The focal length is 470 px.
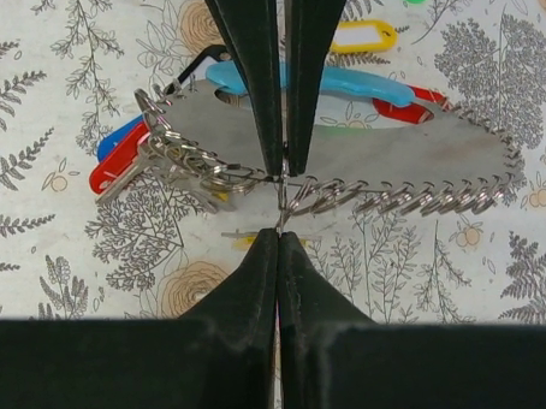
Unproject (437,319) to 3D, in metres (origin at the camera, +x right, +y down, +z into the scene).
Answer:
(0.094, 0.066, 0.269)

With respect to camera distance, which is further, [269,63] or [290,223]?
[290,223]

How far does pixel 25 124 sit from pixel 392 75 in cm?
20.2

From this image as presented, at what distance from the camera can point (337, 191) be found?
0.164 m

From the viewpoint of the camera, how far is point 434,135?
21.4cm

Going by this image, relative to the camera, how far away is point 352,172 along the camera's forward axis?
174 mm

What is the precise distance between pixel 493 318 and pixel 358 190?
6.57 inches

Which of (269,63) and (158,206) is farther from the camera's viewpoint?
(158,206)

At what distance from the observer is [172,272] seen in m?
0.238

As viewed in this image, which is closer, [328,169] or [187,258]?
[328,169]

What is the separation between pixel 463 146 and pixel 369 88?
5.9cm

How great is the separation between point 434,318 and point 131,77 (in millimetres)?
213

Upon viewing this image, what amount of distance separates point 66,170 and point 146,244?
53mm

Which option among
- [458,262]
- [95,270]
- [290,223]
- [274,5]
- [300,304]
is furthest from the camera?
[458,262]

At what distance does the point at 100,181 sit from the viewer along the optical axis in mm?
227

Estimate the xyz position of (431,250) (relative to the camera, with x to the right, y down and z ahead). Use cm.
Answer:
(9.2, 2.7, 27.3)

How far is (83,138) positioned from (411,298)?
0.196 m

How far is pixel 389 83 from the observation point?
0.245m

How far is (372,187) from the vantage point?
168 millimetres

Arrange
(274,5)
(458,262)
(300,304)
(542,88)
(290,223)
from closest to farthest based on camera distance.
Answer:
(300,304) < (274,5) < (290,223) < (458,262) < (542,88)

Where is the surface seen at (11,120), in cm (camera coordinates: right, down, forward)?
(-12.7, -4.1, 22.7)

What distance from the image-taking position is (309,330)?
0.244ft

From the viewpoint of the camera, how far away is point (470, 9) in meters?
0.296
